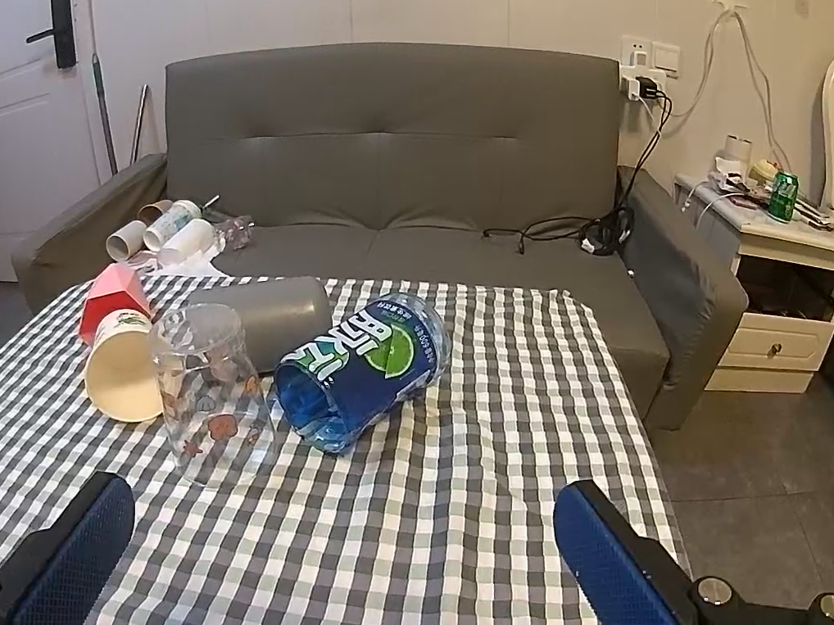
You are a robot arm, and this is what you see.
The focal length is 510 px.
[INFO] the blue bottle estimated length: 124 millimeters
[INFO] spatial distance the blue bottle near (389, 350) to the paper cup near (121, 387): 196 millimeters
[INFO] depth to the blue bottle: 313 millimeters
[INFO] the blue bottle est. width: 62 millimeters
